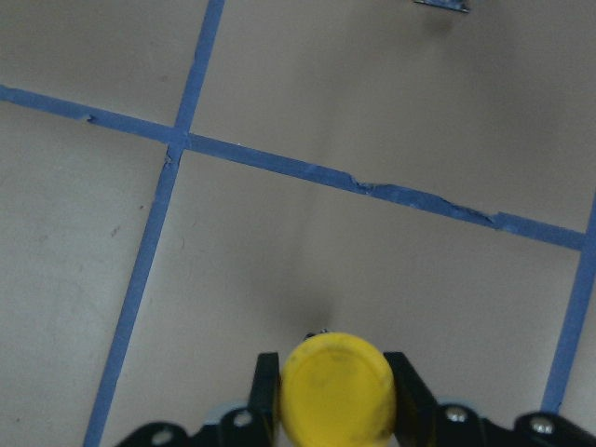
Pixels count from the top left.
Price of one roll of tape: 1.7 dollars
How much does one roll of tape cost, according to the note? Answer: 1.7 dollars
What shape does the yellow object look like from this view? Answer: It looks round, like a circle.
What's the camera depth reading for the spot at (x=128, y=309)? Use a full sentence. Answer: The range from the camera to the spot at (x=128, y=309) is 0.257 m.
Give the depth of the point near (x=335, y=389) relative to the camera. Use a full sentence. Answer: Looking through the camera, the point near (x=335, y=389) is about 0.144 m away.
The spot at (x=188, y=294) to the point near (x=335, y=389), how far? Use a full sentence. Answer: Measured point to point, the spot at (x=188, y=294) and the point near (x=335, y=389) are 0.135 m apart.
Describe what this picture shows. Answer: A black gripper is at a round yellow object, above a plain grey-brown surface marked with crossing lines of blue tape.
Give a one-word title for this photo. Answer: Gripper
